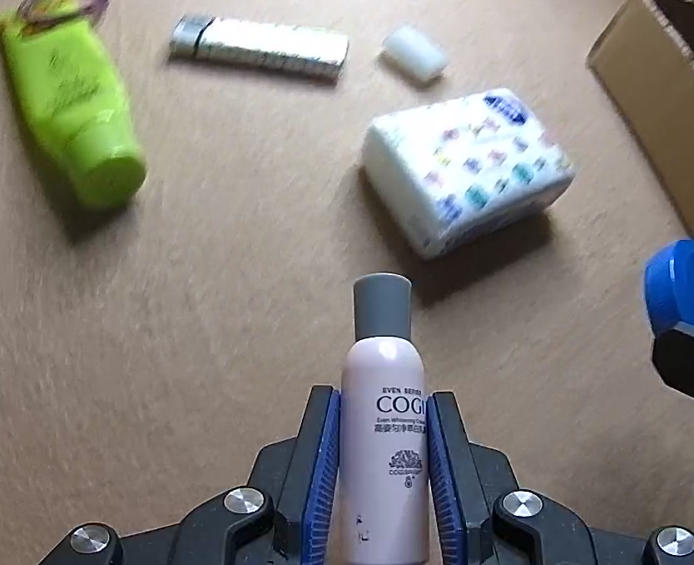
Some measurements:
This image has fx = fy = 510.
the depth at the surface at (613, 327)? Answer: approximately 19.8 centimeters
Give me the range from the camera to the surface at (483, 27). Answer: approximately 26.9 centimeters
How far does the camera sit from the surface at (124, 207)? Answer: approximately 17.8 centimeters
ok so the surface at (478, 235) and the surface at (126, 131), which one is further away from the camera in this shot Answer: the surface at (478, 235)
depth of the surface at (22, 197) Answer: approximately 17.1 centimeters
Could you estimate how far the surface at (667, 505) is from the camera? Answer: approximately 16.7 centimeters
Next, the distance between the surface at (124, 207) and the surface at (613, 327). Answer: approximately 20.3 centimeters
